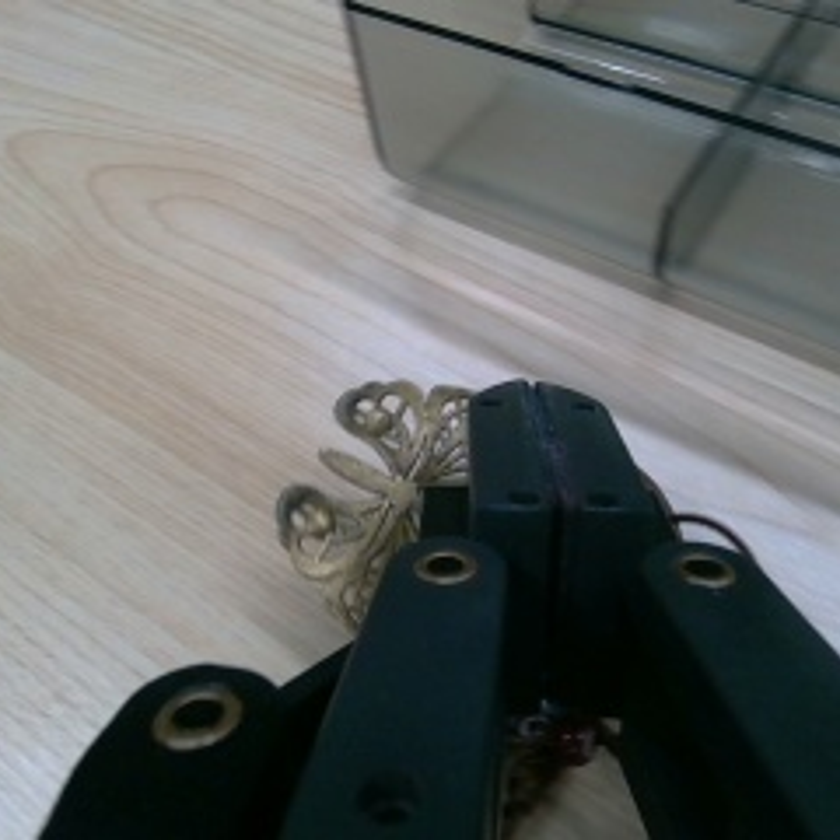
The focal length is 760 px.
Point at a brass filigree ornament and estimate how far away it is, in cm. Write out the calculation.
Pixel: (341, 533)
Edge pixels: (302, 575), (441, 385)
Apparent span = √((441 - 302)² + (575 - 385)²) = 235 px
True span ≈ 3.5 cm
Depth = focal length × true span / apparent span = 760 × 3.5 / 235 = 11.3 cm
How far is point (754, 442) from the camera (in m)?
0.127
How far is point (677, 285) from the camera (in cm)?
14.2
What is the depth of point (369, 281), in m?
0.153
